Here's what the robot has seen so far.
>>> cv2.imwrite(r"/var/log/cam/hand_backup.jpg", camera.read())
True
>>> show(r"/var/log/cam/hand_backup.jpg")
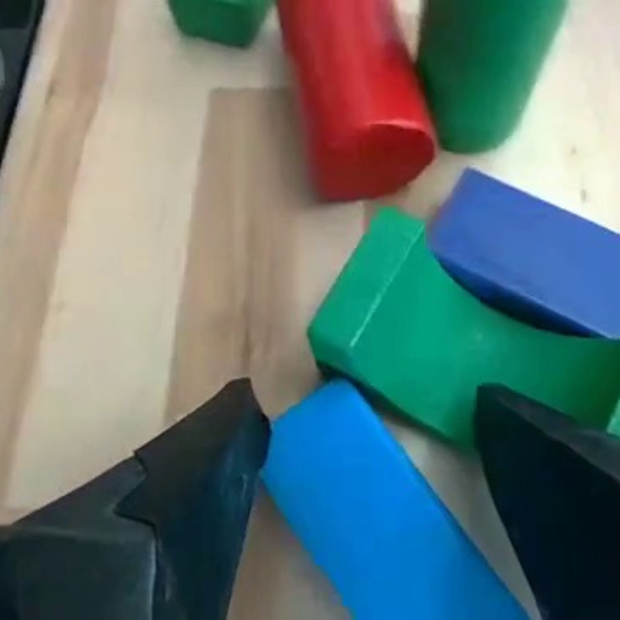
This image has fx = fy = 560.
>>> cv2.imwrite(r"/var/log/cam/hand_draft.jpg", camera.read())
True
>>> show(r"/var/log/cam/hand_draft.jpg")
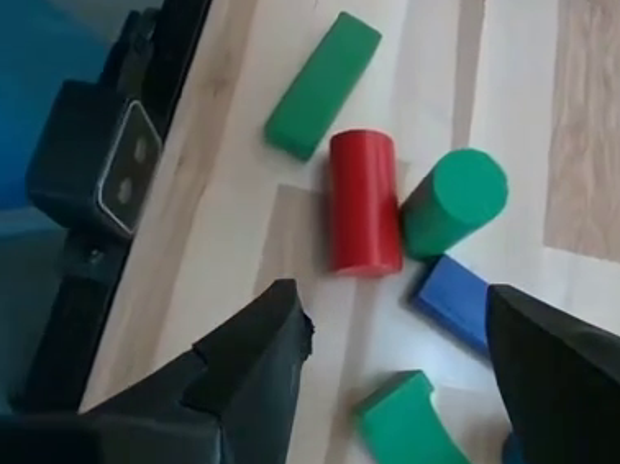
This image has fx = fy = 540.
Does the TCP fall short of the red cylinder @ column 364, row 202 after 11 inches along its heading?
No
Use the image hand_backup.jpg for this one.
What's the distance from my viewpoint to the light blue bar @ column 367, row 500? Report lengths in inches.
About 4 inches
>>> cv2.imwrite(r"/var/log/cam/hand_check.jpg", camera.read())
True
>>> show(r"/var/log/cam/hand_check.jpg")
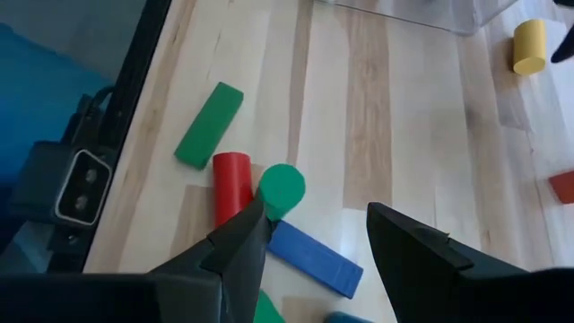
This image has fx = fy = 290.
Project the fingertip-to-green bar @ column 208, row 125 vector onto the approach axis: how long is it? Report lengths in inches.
About 5 inches
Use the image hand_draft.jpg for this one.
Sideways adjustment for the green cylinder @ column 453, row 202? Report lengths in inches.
1 inch right
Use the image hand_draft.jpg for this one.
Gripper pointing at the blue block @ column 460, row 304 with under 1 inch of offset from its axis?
No
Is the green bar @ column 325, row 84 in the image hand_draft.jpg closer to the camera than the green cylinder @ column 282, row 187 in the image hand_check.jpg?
No
